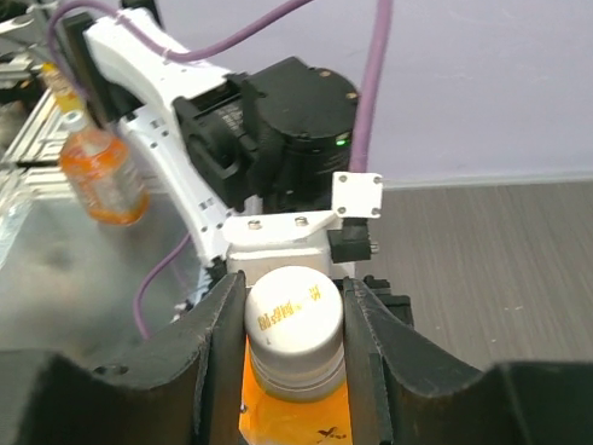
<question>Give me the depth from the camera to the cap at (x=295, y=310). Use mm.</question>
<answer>133</answer>
